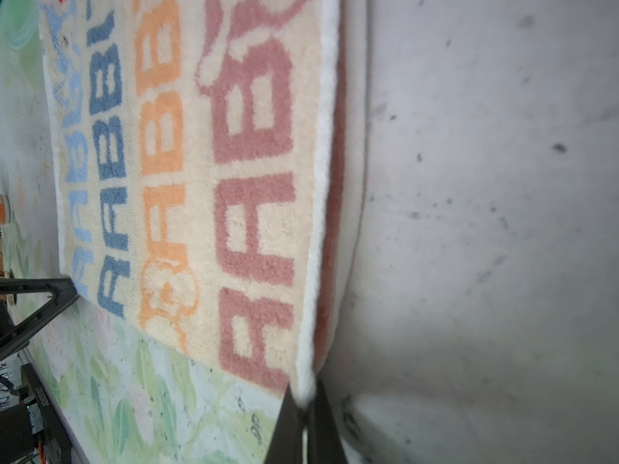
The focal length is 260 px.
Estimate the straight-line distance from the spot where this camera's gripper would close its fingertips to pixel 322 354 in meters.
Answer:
0.018

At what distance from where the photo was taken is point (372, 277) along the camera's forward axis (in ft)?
0.264

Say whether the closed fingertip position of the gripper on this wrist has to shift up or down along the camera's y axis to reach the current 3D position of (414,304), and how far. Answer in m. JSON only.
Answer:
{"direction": "up", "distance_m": 0.035}

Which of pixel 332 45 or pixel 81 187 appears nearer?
pixel 332 45

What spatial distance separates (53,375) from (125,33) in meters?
0.394

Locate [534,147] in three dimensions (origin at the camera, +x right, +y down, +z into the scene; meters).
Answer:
(0.050, -0.017, 0.059)

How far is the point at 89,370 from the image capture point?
0.237m

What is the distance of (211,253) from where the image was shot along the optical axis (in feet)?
0.363

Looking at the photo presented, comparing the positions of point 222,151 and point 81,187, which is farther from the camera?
point 81,187

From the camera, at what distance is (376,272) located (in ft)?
0.261

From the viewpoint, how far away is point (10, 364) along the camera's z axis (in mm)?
456

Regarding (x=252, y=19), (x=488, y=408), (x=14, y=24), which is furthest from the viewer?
(x=14, y=24)

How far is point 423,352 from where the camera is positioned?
7.3 cm

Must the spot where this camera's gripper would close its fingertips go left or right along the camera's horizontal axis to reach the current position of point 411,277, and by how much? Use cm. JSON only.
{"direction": "right", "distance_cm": 3.1}

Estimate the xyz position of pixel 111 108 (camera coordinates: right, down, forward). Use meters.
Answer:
(-0.119, -0.069, 0.158)

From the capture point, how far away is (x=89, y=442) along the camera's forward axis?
0.252 m

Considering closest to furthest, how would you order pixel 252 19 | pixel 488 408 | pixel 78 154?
pixel 488 408, pixel 252 19, pixel 78 154

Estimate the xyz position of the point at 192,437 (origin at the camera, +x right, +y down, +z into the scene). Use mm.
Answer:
(-67, 110, 142)

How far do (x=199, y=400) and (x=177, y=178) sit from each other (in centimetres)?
11.0

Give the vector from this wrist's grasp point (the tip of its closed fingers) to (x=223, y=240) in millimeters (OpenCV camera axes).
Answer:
(-33, -52, 14)

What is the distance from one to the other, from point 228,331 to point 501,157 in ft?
0.355

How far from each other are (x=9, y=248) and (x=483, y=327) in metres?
0.658

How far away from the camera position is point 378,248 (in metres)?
0.079

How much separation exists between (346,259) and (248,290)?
0.137ft

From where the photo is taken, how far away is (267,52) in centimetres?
8.7

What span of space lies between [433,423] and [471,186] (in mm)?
62

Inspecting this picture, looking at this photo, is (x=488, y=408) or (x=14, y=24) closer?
(x=488, y=408)
